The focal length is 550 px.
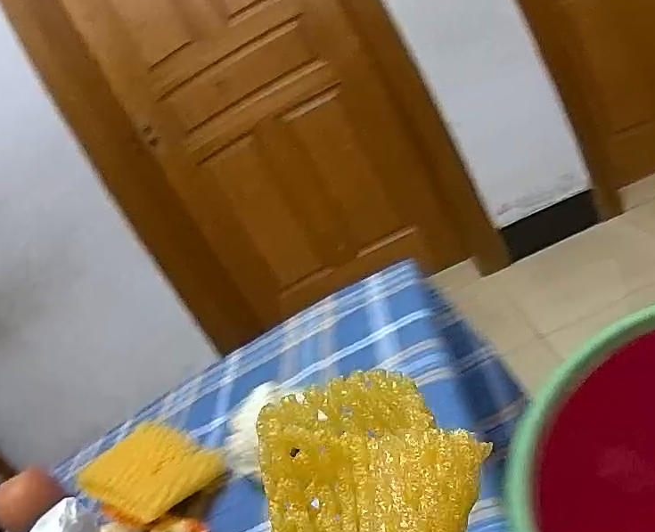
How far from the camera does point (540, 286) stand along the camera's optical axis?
1.496m

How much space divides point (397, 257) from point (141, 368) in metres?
0.962

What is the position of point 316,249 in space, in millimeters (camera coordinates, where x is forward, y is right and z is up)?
(1939, -38, 57)

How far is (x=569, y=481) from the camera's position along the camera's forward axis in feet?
0.829

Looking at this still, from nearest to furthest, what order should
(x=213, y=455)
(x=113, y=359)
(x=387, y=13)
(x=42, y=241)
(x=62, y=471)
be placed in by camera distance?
(x=213, y=455) < (x=62, y=471) < (x=387, y=13) < (x=42, y=241) < (x=113, y=359)

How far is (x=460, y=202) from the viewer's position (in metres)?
1.660

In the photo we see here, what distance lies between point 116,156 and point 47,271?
428mm

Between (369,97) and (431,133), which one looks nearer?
(431,133)

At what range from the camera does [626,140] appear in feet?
5.878

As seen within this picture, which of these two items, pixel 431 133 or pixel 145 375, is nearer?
pixel 431 133

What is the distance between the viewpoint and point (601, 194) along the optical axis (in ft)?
5.401

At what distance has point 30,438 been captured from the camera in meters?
1.858

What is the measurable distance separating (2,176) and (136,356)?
785 millimetres

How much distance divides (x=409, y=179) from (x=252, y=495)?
1637 millimetres

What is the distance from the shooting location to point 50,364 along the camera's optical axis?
177.7 centimetres

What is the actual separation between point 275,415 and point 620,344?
0.743 feet

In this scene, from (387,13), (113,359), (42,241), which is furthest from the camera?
(113,359)

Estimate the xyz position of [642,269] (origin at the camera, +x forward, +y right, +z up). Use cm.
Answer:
(130.9, 82.8, 3.0)

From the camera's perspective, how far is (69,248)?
1660mm

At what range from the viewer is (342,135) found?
1.811 meters

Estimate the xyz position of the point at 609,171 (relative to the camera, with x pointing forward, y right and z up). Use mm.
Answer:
(1633, 892, 356)

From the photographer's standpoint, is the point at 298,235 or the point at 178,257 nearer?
the point at 178,257

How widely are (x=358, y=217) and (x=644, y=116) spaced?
3.692ft
